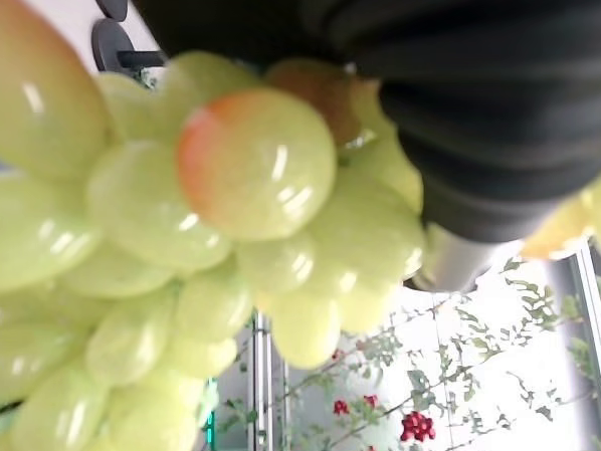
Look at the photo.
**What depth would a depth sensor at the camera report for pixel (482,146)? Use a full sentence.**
From the viewpoint of this photo, pixel (482,146) is 5.0 cm away.

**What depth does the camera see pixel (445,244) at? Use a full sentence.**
The photo places pixel (445,244) at a depth of 7.1 cm.

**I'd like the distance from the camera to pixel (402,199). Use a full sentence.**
The depth of pixel (402,199) is 7.7 cm.

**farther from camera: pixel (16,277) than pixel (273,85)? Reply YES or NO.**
NO

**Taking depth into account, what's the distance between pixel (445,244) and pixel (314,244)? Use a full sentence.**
As the crow flies, pixel (445,244) to pixel (314,244) is 3.1 cm.

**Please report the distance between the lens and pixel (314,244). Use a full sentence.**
The camera depth at pixel (314,244) is 7.6 cm.

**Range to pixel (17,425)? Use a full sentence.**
Relative to the camera, pixel (17,425) sits at a depth of 7.7 cm.

